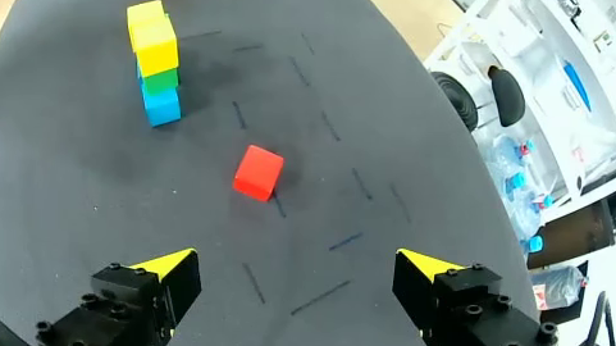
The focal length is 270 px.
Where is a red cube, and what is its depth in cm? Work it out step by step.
Location: (260, 168)
Edges: (240, 165), (275, 180)
Size in pixels = sqrt((275 - 240)**2 + (180 - 165)**2) = 38 px
Real size ~ 2.9 cm
Distance from the camera = focal length * real size / size in pixels = 270 * 2.9 / 38 = 20.6 cm
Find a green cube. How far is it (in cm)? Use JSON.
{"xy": [163, 81], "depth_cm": 18.7}
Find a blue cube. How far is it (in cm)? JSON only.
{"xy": [163, 109], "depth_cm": 20.8}
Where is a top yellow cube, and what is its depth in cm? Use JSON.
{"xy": [151, 10], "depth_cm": 16.5}
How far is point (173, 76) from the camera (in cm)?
19.0
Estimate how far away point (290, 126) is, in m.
0.262
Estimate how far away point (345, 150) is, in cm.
26.9
